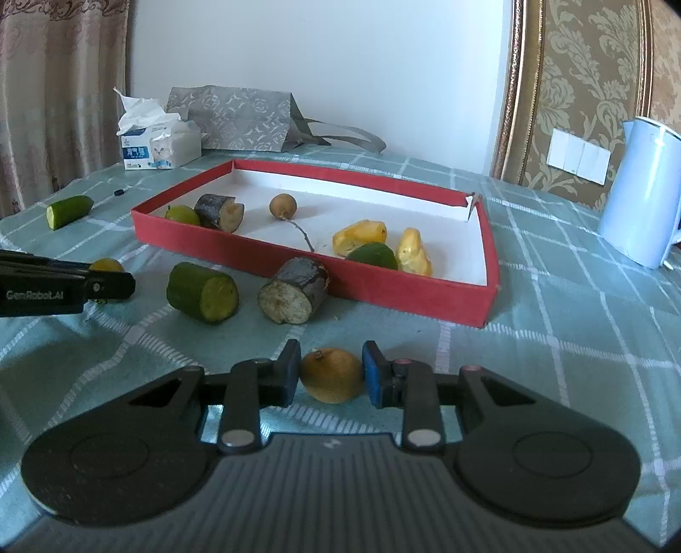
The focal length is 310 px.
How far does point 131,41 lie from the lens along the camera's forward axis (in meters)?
0.812

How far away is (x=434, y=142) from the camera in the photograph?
750mm

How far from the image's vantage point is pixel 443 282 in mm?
193

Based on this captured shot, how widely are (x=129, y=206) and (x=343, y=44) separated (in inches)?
26.69

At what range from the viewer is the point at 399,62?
0.671 metres

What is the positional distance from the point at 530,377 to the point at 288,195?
0.268 metres

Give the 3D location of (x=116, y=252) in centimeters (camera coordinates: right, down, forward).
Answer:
(-20.8, -1.7, 25.7)

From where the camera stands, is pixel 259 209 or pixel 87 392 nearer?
pixel 87 392

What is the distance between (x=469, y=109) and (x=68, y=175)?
4.284ft

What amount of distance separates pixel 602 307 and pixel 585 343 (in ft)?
0.274

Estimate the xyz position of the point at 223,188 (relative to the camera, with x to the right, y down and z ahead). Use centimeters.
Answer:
(-14.1, -10.6, 39.1)

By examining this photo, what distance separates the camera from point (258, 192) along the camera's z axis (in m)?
0.388

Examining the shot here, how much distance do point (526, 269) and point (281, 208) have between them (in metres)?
0.258

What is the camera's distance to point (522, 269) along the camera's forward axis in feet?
0.922

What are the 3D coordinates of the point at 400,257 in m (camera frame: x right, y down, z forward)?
(0.052, -0.009, 0.233)

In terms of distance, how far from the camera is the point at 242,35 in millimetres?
734

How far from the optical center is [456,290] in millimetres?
193

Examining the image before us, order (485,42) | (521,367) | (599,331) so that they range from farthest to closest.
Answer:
(485,42) → (599,331) → (521,367)

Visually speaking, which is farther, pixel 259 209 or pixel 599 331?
pixel 259 209

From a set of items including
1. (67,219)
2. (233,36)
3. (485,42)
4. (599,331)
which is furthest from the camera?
(233,36)

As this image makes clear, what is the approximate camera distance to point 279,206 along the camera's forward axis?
0.310 meters

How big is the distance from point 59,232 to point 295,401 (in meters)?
0.368

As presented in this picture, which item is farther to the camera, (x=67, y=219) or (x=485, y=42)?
(x=485, y=42)
